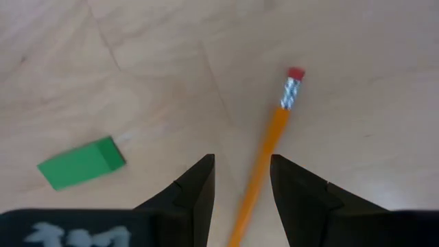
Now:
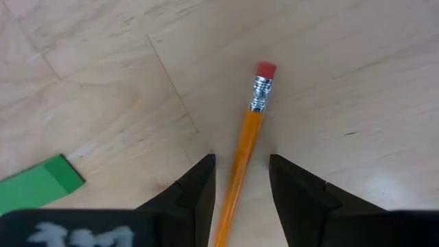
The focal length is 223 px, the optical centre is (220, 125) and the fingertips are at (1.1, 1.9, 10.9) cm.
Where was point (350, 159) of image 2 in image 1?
[364, 159]
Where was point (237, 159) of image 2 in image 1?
[263, 151]
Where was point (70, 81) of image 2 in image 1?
[128, 73]
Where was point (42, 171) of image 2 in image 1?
[93, 149]
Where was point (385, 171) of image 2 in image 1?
[393, 174]
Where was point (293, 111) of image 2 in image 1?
[317, 111]
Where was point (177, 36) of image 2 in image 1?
[224, 42]
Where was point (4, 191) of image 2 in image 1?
[59, 164]
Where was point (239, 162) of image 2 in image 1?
[264, 155]
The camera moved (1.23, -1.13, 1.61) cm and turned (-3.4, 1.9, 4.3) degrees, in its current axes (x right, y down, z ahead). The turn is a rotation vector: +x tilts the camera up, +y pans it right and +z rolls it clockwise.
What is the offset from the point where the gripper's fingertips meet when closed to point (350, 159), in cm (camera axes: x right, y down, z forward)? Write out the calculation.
Same point in image 1: (364, 159)
Lens distortion: small
Without the rotation = (364, 159) rotated by (3.4, -1.9, -4.3) degrees = (355, 135)
Shift in y = 135 - 159 = -24 px
Pixels from centre = 135 - 125 = 10 px
Depth = (focal length · move down - pixels from centre · move ahead) / shift = (223 · (-1.13) - 10 · 1.61) / (-24) = (-251.99 - 16.1) / (-24) = -268.09 / (-24) = 11.2 cm
Right of the camera = (x - centre x) · depth / focal length = (350 - 220) · 11.2 / 223 = 6.5 cm
Down from the camera = (y - centre y) · depth / focal length = (159 - 125) · 11.2 / 223 = 1.7 cm
Offset = (right, down, depth) - fingertips = (6.5, 1.7, 11.2) - (1.1, 1.9, 10.9) = (5.4, -0.2, 0.3) cm
Between the fingers? no
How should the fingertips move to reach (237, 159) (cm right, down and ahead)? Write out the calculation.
Same point in image 1: (263, 151)
Lens distortion: small
Without the rotation = (263, 151) rotated by (3.4, -1.9, -4.3) degrees = (257, 135)
Shift in y = 135 - 159 = -24 px
Pixels from centre = 135 - 125 = 10 px
Depth = (focal length · move down - pixels from centre · move ahead) / shift = (223 · (-1.13) - 10 · 1.61) / (-24) = (-251.99 - 16.1) / (-24) = -268.09 / (-24) = 11.2 cm
Right of the camera = (x - centre x) · depth / focal length = (237 - 220) · 11.2 / 223 = 0.9 cm
Down from the camera = (y - centre y) · depth / focal length = (159 - 125) · 11.2 / 223 = 1.7 cm
Offset = (right, down, depth) - fingertips = (0.9, 1.7, 11.2) - (1.1, 1.9, 10.9) = (-0.2, -0.2, 0.3) cm
Between the fingers? yes
